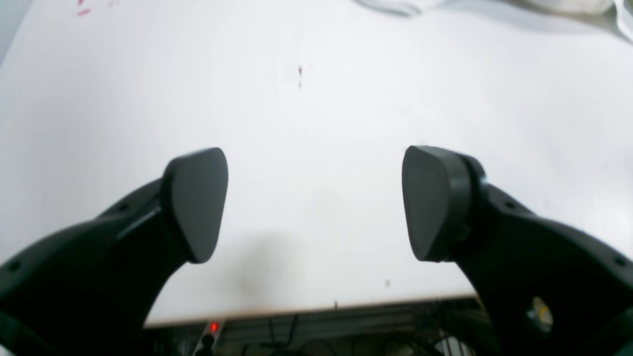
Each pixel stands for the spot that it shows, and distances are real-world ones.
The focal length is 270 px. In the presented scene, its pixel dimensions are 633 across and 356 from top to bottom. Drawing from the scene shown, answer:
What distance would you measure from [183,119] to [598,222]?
32.6cm

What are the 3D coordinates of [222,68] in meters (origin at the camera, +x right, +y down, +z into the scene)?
(-0.100, -0.113, 0.270)

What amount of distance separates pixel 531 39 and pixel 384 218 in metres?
0.186

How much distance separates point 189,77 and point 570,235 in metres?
0.311

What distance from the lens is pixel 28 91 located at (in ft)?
1.085

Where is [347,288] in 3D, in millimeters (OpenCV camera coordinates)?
(17, 71, 177)

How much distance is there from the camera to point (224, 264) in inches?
7.83

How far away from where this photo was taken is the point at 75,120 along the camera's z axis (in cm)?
28.8

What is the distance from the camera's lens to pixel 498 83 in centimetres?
20.5

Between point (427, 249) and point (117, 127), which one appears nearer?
point (427, 249)

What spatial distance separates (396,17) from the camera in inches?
9.63

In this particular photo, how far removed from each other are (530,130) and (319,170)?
0.154 m

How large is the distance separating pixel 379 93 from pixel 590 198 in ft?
0.521

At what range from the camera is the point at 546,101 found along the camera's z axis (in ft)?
0.632

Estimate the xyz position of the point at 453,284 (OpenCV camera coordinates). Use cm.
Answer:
(8.2, 6.4, 16.6)

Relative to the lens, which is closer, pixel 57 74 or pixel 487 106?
pixel 487 106

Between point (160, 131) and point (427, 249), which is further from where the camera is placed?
point (160, 131)

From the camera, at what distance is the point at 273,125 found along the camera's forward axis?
9.22 inches

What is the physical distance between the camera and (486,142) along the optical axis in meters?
0.192

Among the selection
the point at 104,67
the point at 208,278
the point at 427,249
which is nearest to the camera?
the point at 427,249

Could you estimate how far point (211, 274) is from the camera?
198 mm

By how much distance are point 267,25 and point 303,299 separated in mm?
263

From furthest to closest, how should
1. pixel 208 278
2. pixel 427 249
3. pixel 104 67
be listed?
1. pixel 104 67
2. pixel 208 278
3. pixel 427 249
